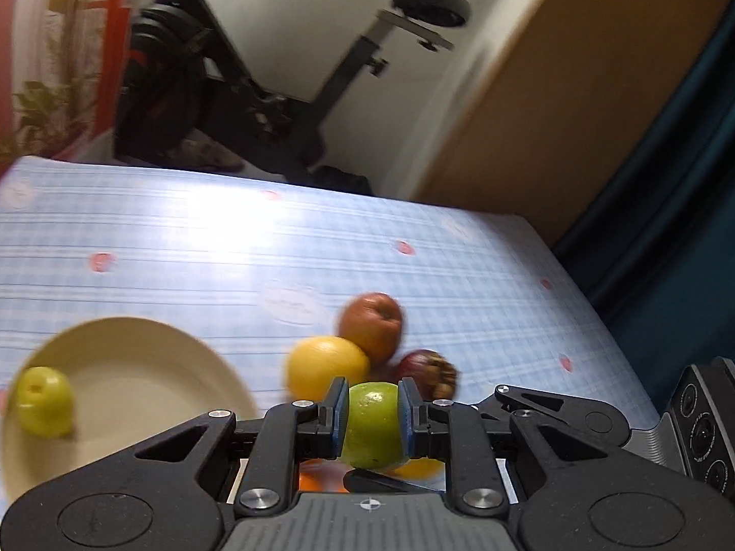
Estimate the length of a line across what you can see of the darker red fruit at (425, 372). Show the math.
Actual size: about 5.1 cm
Opposite edges: (402, 358), (455, 390)
Size in pixels = sqrt((455 - 402)^2 + (390 - 358)^2) = 62 px
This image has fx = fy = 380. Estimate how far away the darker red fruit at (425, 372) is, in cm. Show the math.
Distance from the camera = focal length * actual size / size in pixels = 380 * 5.1 / 62 = 31.3 cm
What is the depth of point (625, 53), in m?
0.461
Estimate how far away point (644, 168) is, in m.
0.581
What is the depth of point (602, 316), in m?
0.695
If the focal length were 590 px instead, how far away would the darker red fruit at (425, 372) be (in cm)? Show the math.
Distance from the camera = focal length * actual size / size in pixels = 590 * 5.1 / 62 = 48.5 cm
